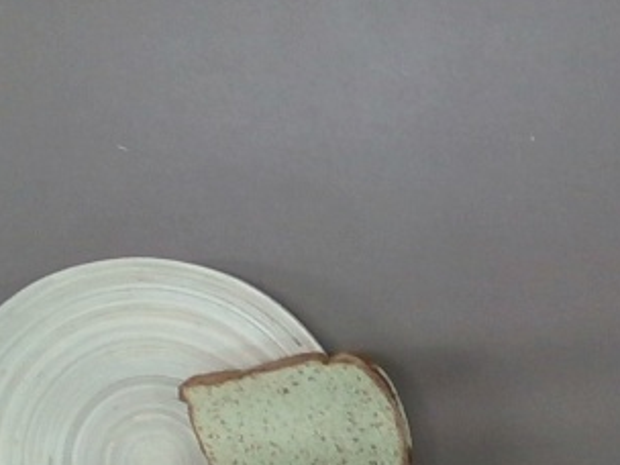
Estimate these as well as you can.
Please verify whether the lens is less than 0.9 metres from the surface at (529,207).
yes

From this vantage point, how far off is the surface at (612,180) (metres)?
0.529 metres

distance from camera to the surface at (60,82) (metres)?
0.550 metres

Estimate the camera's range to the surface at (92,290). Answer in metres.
0.549 metres

